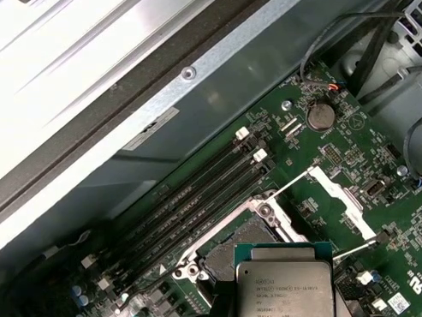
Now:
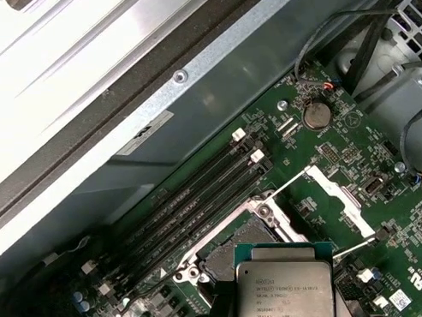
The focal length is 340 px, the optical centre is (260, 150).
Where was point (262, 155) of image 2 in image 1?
[265, 154]
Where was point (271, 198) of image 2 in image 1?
[273, 197]
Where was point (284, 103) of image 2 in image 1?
[288, 103]
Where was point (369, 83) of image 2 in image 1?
[373, 86]
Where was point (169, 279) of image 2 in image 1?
[168, 276]
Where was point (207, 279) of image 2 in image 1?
[206, 277]
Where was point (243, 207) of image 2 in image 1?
[244, 206]
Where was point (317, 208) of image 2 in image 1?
[318, 209]
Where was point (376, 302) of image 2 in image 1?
[374, 304]
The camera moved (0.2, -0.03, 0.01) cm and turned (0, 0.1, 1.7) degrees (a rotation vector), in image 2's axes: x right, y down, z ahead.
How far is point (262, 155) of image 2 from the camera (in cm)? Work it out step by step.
In image 1: (265, 154)
Lens distortion: small
Without the rotation = (265, 154) rotated by (0, -0.1, -1.7) degrees = (265, 154)
Disparity in x = 265 - 262 = 3 px, too small to triangulate
Depth by eye ≈ 24.7 cm
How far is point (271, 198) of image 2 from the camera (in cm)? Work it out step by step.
In image 1: (273, 197)
Lens distortion: small
Without the rotation = (273, 197) rotated by (0, -0.1, -1.7) degrees = (274, 197)
Disparity in x = 274 - 271 = 3 px, too small to triangulate
Depth by eye ≈ 25.4 cm
